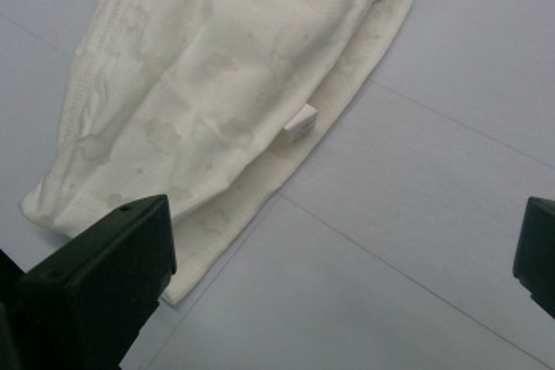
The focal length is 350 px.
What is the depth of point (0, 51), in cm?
24.1
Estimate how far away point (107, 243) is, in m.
0.067
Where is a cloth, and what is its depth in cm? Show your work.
Position in the image: (204, 110)
Edge pixels: (86, 29), (304, 158)
Span in pixels = √((304 − 86)² + (158 − 29)²) = 253 px
Real span ≈ 12.9 cm
Depth = focal length × real span / span in pixels = 350 × 12.9 / 253 = 17.8 cm
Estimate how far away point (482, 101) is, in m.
0.201
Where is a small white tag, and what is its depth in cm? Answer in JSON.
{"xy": [302, 122], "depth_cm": 17.8}
